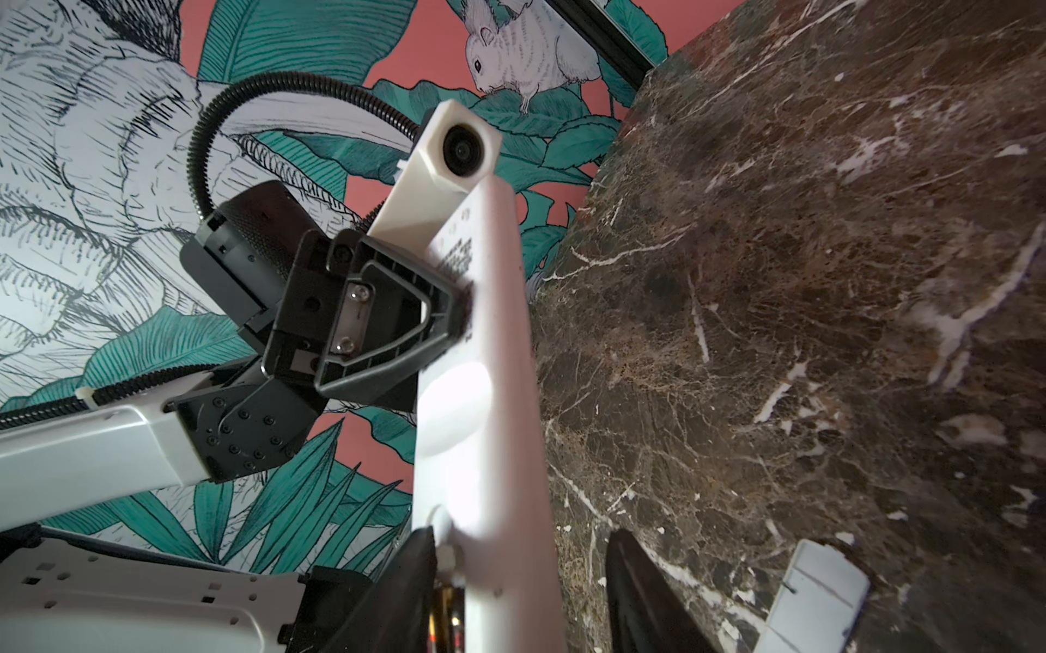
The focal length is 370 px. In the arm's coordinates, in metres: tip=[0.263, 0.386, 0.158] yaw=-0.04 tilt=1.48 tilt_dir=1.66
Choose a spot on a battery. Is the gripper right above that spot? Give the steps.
Battery: pixel (445, 613)
Where the gripper would land: (515, 548)
Gap right in the picture ≈ -0.007 m
Gap up in the picture ≈ -0.013 m
Picture right, in the arm's axes = (cos(yaw), sin(yaw)) = (cos(-0.04), sin(-0.04)) = (0.999, -0.040)
Picture up, in the arm's axes = (-sin(yaw), cos(yaw)) = (0.040, 0.999)
Move = gap right × picture right + gap up × picture up = -0.007 × (0.999, -0.040) + (-0.013) × (0.040, 0.999) = (-0.008, -0.013) m
Goal = tip + move = (0.263, 0.386) + (-0.008, -0.013) = (0.255, 0.373) m
Distance to move = √((-0.008)² + (-0.013)²) = 0.015 m
Lined up (within 0.02 m)? 0.015 < 0.02, so yes
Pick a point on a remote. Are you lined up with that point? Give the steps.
Remote: pixel (481, 394)
Where the gripper would land: (515, 548)
Gap right in the picture ≈ 0.017 m, after correcting for the viewing angle (in raw pixels, the point is left of the landing spot)
Gap up in the picture ≈ 0.024 m
Picture right, in the arm's axes = (cos(yaw), sin(yaw)) = (cos(-0.04), sin(-0.04)) = (0.999, -0.040)
Picture up, in the arm's axes = (-sin(yaw), cos(yaw)) = (0.040, 0.999)
Move = gap right × picture right + gap up × picture up = 0.017 × (0.999, -0.040) + 0.024 × (0.040, 0.999) = (0.018, 0.023) m
Goal = tip + move = (0.263, 0.386) + (0.018, 0.023) = (0.281, 0.409) m
Distance to move = √(0.018² + 0.023²) = 0.029 m
Lined up (within 0.02 m)? 0.029 ≥ 0.02, so no
